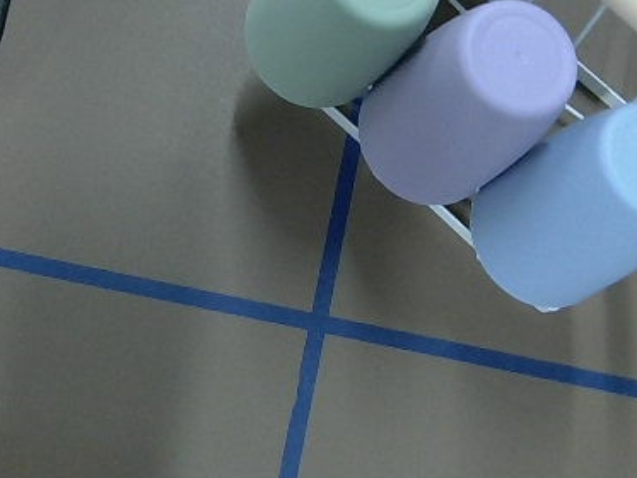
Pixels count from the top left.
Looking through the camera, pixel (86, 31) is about 0.463 meters away.
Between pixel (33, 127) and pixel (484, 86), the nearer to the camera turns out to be pixel (484, 86).
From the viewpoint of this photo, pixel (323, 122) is 0.470 meters away.
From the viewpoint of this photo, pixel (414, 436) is 0.449 meters away.
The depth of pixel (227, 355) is 0.444 meters.
